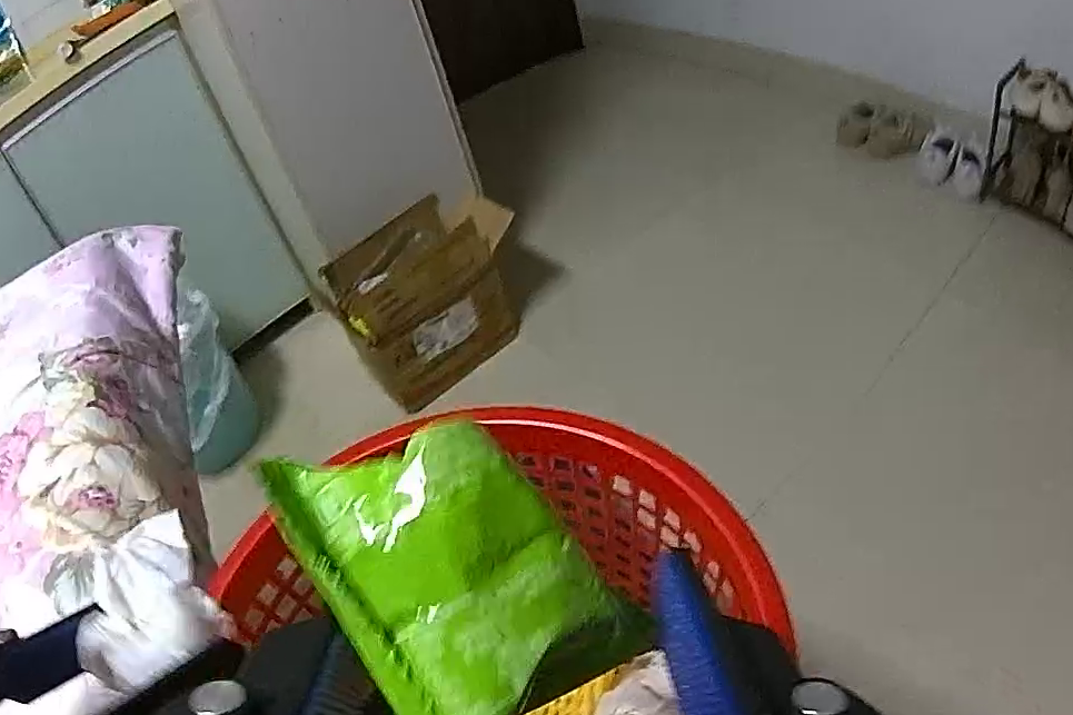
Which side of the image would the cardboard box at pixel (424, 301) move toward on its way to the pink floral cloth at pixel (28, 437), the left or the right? left
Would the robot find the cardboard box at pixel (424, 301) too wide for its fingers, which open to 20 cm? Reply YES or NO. YES.
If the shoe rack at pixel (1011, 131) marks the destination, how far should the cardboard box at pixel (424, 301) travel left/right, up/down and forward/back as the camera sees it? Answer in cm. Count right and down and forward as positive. 120.8, -41.5, -0.4
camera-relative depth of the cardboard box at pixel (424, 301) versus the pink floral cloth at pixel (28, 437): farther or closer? farther
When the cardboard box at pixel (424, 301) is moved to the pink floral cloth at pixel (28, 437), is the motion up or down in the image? down
